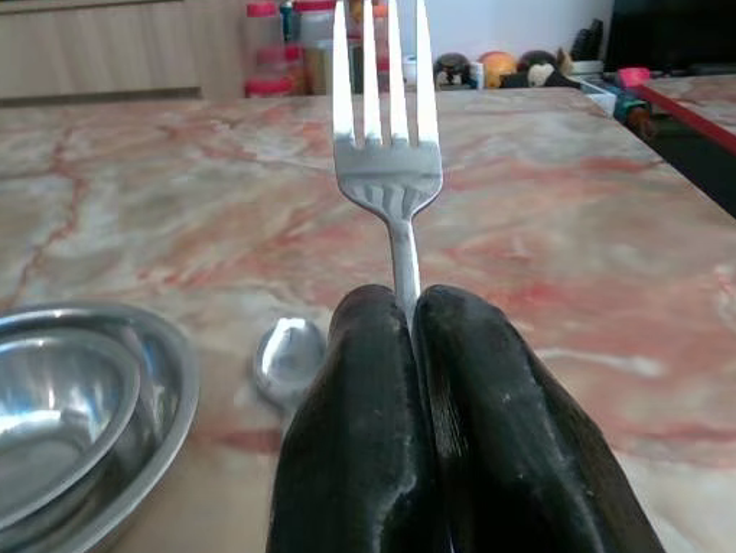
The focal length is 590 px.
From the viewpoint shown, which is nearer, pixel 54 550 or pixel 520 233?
pixel 54 550

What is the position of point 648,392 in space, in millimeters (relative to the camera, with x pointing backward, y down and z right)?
(-267, 52, 127)

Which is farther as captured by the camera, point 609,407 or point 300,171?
point 300,171

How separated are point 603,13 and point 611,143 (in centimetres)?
87.4

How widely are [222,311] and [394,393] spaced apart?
0.289 m

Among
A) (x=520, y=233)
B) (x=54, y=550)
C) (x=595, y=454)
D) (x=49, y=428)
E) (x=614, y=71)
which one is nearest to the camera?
(x=595, y=454)

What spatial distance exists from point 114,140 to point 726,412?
666 millimetres

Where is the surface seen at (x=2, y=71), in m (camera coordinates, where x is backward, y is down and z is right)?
(-0.922, -0.337, -0.601)

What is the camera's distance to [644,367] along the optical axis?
0.923 ft

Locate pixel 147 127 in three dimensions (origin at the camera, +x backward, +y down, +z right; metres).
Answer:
(-0.724, -0.189, -0.280)

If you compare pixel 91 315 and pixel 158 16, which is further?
pixel 158 16

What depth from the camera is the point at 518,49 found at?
1.323 metres

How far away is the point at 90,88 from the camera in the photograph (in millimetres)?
931

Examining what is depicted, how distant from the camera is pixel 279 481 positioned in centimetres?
6.2

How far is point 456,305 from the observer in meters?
0.083

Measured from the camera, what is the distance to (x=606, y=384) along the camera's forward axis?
0.890ft

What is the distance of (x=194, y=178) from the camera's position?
21.65 inches

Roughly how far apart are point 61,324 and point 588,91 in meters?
1.039

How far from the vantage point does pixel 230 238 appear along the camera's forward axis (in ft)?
1.402

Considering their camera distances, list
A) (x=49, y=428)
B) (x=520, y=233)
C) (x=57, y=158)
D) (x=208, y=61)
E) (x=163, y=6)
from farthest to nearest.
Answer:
(x=208, y=61) > (x=163, y=6) > (x=57, y=158) > (x=520, y=233) > (x=49, y=428)

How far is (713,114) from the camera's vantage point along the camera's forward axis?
2.151ft

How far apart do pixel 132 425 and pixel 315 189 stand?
0.327 m

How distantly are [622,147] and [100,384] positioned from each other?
1.693ft
